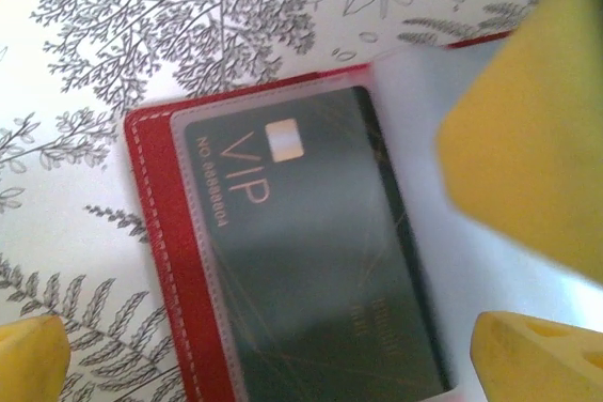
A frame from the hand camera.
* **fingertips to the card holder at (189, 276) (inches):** 1
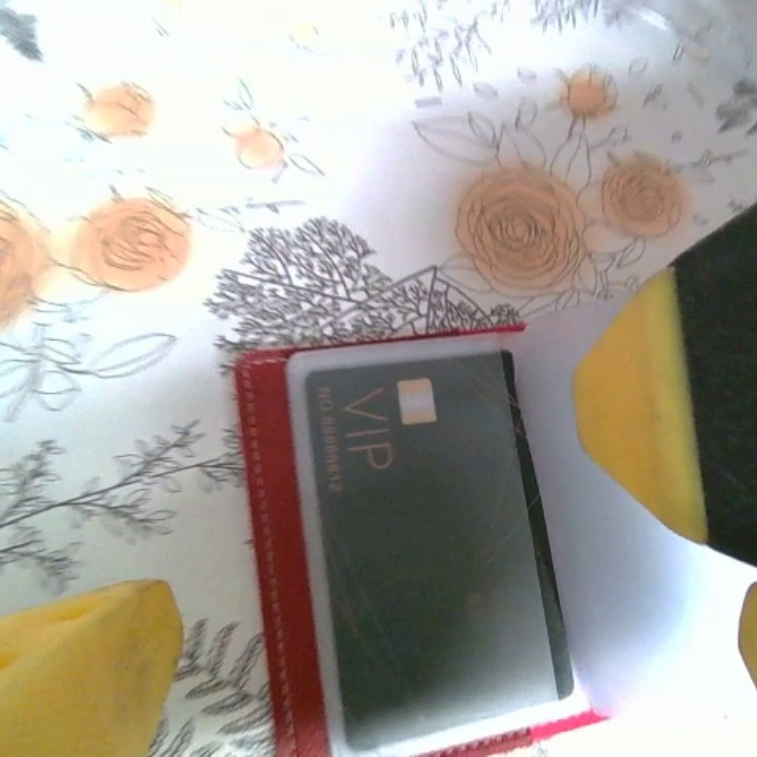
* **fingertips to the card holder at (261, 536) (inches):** 3
